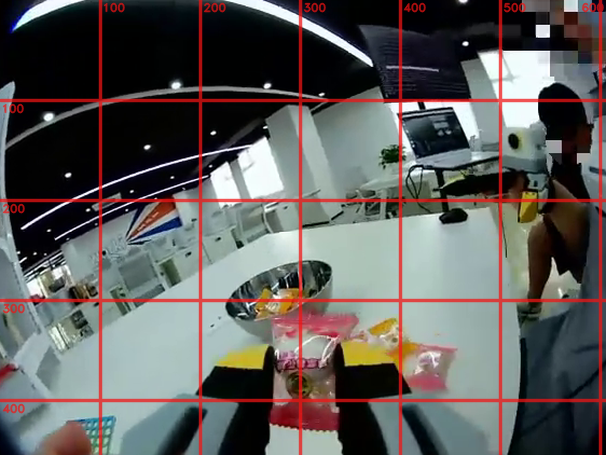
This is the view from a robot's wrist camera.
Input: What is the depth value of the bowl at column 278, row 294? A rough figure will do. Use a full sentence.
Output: The distance between the lens and the bowl at column 278, row 294 is 435 millimeters.
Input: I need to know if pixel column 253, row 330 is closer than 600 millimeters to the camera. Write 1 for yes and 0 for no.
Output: 1
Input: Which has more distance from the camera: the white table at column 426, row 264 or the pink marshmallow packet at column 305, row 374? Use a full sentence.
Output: From the camera's viewpoint, the farther of the pink marshmallow packet at column 305, row 374 and the white table at column 426, row 264 is the white table.
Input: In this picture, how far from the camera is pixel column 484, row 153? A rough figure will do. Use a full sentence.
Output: Seen from the camera, pixel column 484, row 153 lies at a depth of 698 millimeters.
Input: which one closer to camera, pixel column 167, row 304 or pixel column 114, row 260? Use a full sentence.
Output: In the comparison between pixel column 167, row 304 and pixel column 114, row 260, the closer to the camera is pixel column 167, row 304.
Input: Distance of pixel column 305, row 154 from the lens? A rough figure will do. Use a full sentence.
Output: Seen from the camera, pixel column 305, row 154 lies at a depth of 4359 millimeters.
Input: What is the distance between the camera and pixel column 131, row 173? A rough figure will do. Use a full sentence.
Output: The image puts pixel column 131, row 173 at a depth of 3909 millimeters.
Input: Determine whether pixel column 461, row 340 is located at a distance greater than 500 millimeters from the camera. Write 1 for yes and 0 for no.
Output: 0
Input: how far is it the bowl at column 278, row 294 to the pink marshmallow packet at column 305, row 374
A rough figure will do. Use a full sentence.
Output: From the bowl at column 278, row 294 to the pink marshmallow packet at column 305, row 374 it is 356 millimeters.
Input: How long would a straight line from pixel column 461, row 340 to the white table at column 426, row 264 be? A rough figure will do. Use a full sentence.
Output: The distance of pixel column 461, row 340 from the white table at column 426, row 264 is about 242 millimeters.
